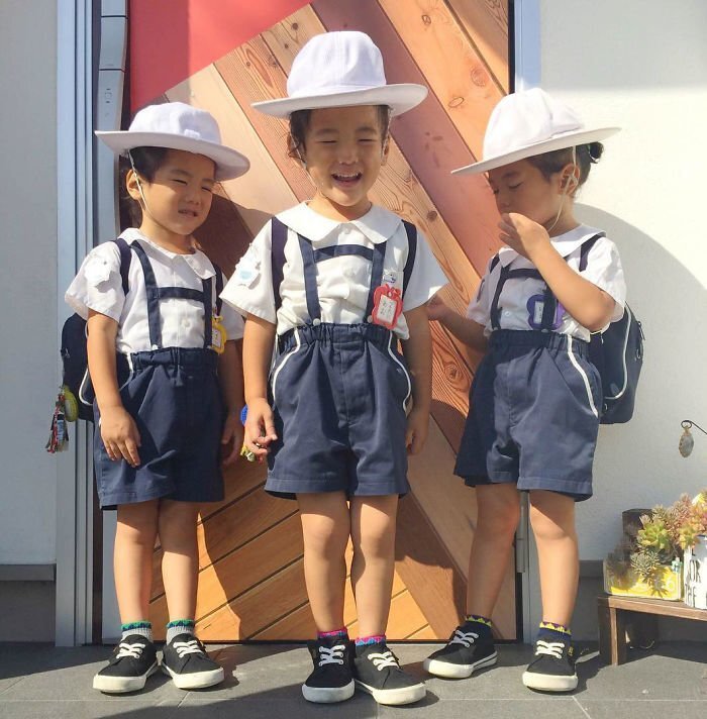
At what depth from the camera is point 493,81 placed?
2502 millimetres

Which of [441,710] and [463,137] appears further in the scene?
[463,137]

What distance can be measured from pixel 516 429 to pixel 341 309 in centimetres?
53

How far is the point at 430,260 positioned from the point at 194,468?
821 mm

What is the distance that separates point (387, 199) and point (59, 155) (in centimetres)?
98

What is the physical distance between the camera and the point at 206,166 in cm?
229

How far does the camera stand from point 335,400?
2.02 m

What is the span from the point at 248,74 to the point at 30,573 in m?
1.61

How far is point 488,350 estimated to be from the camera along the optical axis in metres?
2.25

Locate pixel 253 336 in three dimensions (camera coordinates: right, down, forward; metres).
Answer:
(-0.25, -0.06, 2.12)

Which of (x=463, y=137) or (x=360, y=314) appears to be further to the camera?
(x=463, y=137)

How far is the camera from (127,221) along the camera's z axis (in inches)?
98.9

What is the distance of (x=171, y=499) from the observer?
2.20 meters

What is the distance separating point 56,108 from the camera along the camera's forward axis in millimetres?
2510

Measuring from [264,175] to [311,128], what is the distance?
1.52 ft

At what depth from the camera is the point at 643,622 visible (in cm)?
236

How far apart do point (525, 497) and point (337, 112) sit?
1.20 metres

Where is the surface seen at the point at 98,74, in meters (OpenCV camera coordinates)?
(-0.76, -0.85, 2.49)

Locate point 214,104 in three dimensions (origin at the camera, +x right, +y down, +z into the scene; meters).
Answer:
(-0.42, -0.77, 2.53)

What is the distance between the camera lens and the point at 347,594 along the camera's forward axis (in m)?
2.45
